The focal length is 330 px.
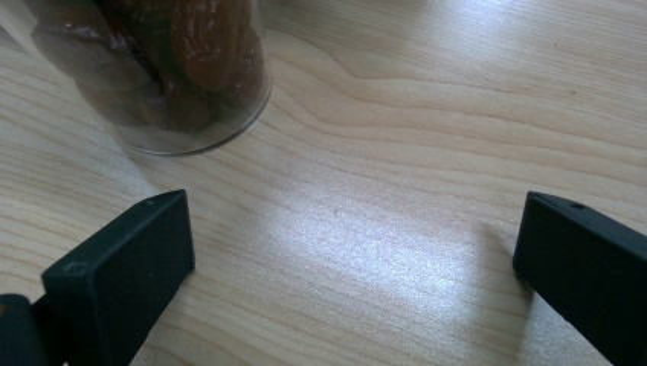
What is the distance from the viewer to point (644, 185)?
0.393 ft

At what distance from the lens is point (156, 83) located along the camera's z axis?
0.095 meters

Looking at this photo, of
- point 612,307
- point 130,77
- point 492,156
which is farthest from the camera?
point 492,156

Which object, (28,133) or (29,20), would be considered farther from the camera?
(28,133)

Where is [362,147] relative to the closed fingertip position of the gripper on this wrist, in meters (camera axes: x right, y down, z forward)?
(0.007, -0.021, 0.021)

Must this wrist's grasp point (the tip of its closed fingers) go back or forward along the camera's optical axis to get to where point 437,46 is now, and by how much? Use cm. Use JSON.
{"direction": "forward", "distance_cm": 4.6}

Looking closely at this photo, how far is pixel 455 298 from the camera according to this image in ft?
0.337

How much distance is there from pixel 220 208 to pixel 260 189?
16 millimetres

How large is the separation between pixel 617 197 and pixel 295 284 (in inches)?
4.62

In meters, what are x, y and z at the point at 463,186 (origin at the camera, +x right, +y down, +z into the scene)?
(0.051, 0.001, 0.121)

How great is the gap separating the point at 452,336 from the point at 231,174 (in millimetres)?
93

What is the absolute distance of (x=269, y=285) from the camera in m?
0.107

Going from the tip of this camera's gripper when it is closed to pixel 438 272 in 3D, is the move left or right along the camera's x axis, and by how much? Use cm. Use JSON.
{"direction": "right", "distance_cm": 2.8}

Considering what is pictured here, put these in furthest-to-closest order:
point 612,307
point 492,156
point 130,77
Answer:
point 492,156
point 130,77
point 612,307

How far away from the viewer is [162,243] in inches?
2.84

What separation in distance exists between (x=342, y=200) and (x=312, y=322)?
0.141 feet

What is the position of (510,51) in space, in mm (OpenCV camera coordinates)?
(90, -63, 158)

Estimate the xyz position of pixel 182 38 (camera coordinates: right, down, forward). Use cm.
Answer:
(-3.7, -3.8, 8.8)

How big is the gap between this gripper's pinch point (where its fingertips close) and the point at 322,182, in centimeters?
1.7

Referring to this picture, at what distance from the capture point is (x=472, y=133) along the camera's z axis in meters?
0.133

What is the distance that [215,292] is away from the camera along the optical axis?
10.6cm

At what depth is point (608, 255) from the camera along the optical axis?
6.2 cm

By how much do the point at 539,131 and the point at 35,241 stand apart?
19.3 cm

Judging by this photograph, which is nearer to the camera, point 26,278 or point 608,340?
point 608,340

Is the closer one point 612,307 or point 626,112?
point 612,307

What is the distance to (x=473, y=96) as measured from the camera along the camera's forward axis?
143 millimetres

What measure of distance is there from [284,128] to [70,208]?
8.6 centimetres
